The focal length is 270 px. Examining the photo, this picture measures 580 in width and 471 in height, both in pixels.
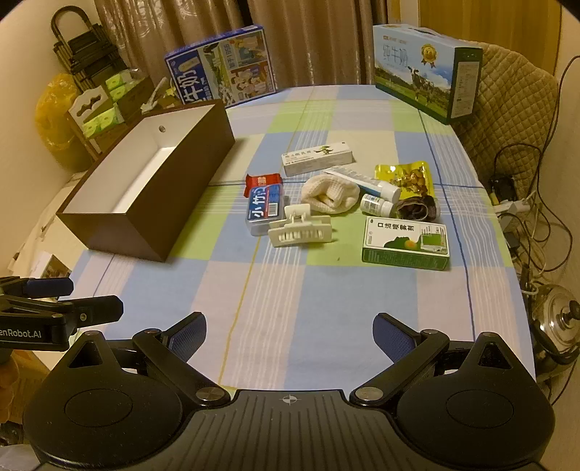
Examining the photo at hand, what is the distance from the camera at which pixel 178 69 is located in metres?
0.558

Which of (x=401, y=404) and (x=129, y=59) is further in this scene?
(x=129, y=59)

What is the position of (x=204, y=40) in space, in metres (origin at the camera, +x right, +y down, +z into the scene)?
(-0.237, -0.574, 0.550)

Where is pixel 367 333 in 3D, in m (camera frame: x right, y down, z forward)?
(0.087, 0.095, 0.289)

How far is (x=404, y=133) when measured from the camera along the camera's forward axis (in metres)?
0.506

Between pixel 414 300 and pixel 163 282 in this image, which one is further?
pixel 163 282

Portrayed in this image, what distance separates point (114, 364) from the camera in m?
0.060

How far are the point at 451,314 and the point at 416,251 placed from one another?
0.090 m

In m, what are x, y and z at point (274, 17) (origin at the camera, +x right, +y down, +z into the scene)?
(-0.091, -1.330, 1.118)

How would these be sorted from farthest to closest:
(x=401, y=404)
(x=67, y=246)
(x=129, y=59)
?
(x=129, y=59), (x=67, y=246), (x=401, y=404)

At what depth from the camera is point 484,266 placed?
0.999 ft

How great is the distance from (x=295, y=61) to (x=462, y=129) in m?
1.189

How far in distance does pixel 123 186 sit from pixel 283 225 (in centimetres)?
43.6

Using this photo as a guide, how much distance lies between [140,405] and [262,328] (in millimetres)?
272

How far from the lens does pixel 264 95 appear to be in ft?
2.324

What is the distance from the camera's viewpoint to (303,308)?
321 mm

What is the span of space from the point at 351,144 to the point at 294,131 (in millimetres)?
140

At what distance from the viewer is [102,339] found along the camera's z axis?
0.231 feet

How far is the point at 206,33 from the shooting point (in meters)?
1.232

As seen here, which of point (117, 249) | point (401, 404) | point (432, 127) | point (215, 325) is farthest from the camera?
point (432, 127)

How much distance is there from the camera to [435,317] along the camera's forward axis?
0.923 feet

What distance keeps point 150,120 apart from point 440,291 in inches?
27.77

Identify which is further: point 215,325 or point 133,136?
point 133,136
